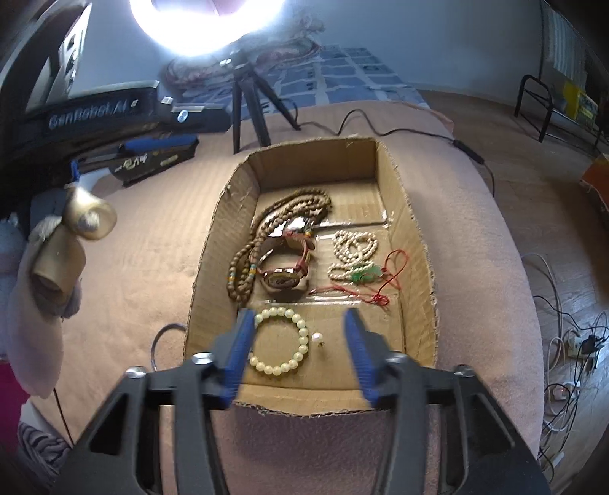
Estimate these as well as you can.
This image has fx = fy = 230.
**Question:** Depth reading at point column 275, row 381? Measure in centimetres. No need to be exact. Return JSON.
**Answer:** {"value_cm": 18}

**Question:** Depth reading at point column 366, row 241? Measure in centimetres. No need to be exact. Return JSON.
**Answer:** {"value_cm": 23}

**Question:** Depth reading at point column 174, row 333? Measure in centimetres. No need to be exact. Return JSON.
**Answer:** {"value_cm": 22}

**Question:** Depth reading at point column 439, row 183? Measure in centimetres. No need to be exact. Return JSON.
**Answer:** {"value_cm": 26}

